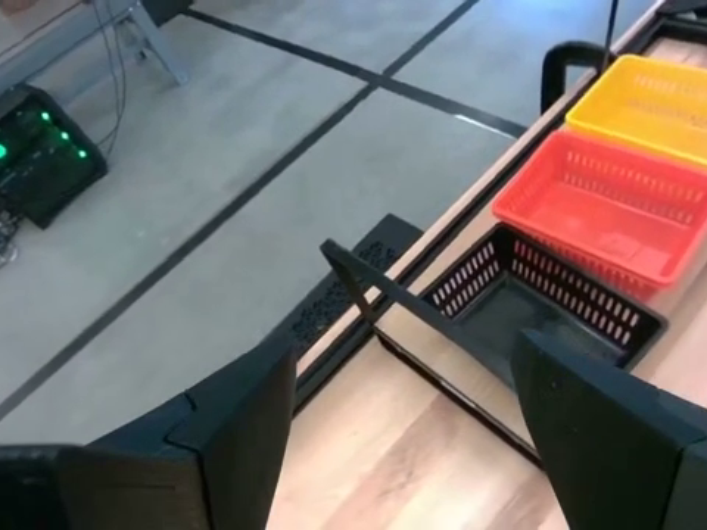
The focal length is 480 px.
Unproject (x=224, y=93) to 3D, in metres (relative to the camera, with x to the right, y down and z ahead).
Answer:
(-0.702, -0.934, 2.605)

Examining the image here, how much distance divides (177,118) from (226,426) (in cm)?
281.1

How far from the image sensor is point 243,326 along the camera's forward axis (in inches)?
65.00

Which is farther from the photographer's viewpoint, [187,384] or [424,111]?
[424,111]

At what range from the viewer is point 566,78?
2.204 feet

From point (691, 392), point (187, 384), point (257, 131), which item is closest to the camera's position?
point (691, 392)

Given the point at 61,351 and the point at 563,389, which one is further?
the point at 61,351

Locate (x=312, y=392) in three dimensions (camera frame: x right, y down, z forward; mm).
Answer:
(-41, 129, 483)

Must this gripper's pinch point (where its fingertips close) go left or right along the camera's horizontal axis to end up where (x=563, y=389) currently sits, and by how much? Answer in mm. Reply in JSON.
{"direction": "right", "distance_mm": 26}

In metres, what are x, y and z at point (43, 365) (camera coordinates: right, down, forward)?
(-1.188, 0.387, 1.820)

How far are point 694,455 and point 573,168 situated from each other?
465mm

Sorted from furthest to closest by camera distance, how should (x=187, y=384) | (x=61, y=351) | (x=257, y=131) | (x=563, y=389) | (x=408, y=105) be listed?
(x=257, y=131) > (x=408, y=105) > (x=61, y=351) > (x=187, y=384) > (x=563, y=389)

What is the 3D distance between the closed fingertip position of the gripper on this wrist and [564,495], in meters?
0.042

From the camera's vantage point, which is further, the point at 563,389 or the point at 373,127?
the point at 373,127

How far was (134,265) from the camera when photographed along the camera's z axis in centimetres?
200.1

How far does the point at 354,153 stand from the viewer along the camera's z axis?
2.010m

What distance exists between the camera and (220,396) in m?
0.073

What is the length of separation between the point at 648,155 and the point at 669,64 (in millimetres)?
117

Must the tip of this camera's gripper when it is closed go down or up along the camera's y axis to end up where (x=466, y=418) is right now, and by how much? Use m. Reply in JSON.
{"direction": "down", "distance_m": 0.120}

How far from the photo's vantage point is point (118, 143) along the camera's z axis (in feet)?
8.572

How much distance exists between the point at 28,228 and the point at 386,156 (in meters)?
1.841

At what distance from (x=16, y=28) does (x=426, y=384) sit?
2.917 meters

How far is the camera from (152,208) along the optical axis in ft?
7.203

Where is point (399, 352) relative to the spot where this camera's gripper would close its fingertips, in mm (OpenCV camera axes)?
(35, 66, 361)

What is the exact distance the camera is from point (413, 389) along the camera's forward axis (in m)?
0.460

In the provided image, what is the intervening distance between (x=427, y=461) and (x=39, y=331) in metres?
2.034

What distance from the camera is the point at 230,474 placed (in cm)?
6.8
